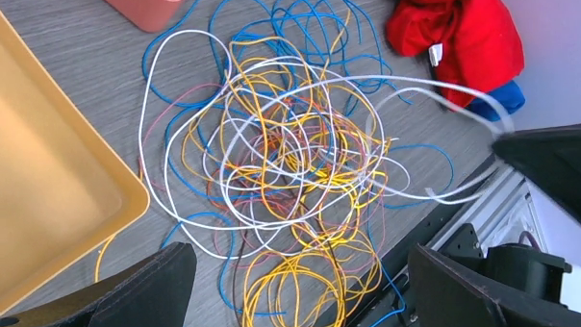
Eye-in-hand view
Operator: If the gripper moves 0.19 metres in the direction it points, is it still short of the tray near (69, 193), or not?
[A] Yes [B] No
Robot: [B]
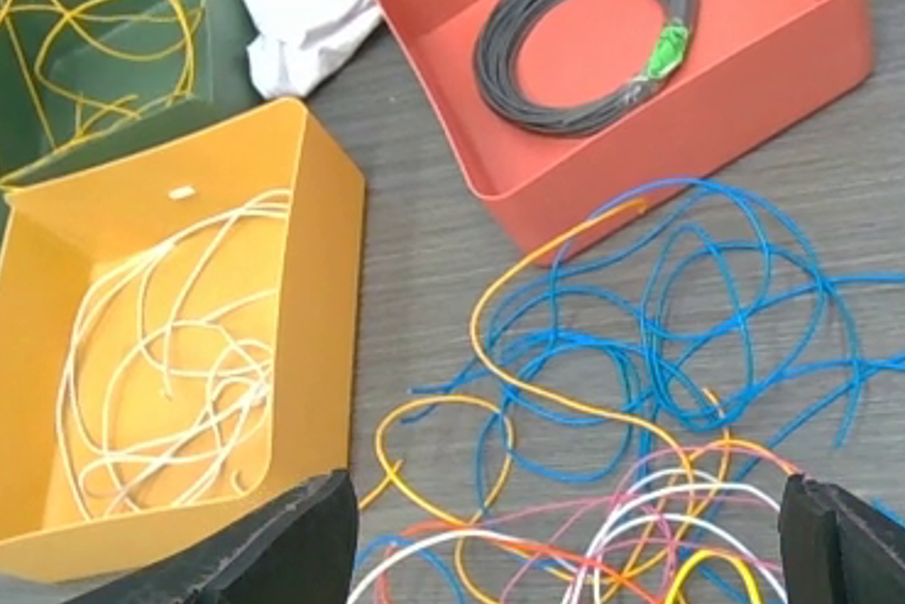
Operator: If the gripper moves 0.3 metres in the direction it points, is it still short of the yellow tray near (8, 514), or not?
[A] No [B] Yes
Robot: [A]
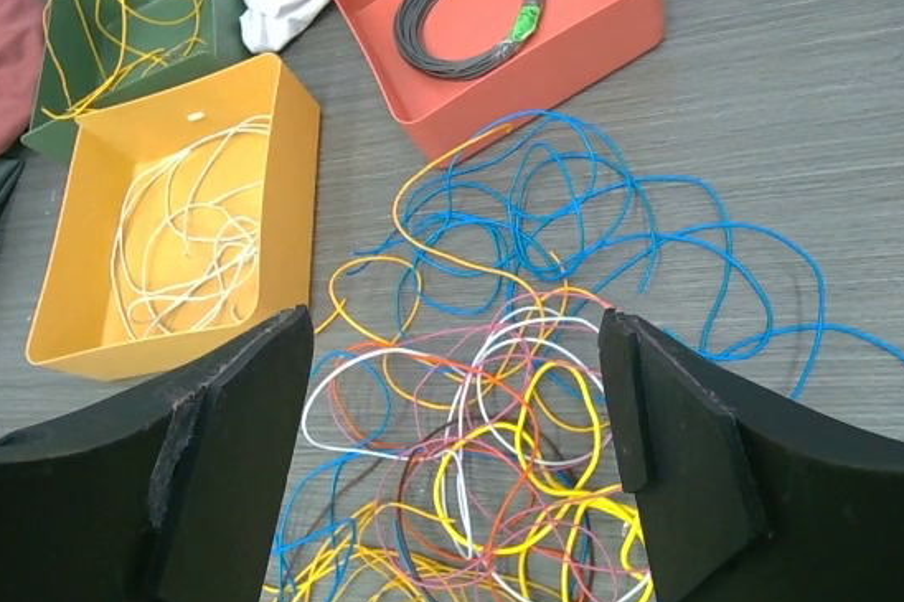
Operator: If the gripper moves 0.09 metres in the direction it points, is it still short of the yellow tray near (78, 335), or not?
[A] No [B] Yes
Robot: [B]
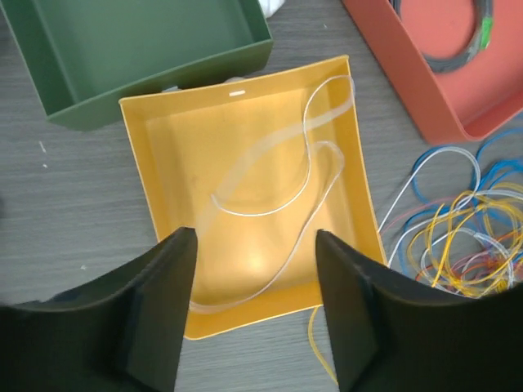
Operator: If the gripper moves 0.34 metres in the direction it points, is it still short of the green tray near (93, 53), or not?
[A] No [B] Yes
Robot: [A]
